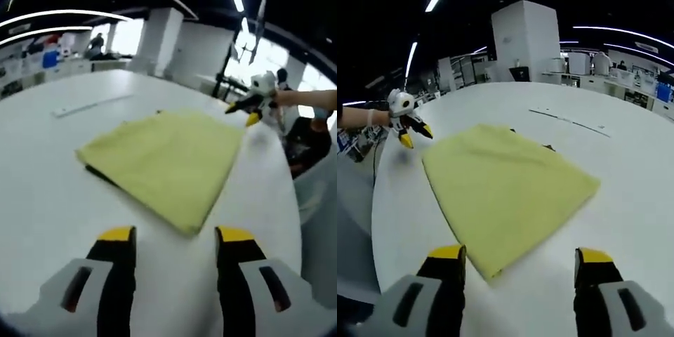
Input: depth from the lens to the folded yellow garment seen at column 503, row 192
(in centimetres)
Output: 21.6 cm.
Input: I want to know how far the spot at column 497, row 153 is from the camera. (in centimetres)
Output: 29.6 cm.
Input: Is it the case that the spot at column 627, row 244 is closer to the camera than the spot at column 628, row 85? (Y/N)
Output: Y.
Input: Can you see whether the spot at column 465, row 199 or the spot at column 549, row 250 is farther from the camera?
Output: The spot at column 465, row 199.
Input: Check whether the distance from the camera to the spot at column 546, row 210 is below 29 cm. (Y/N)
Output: Y.
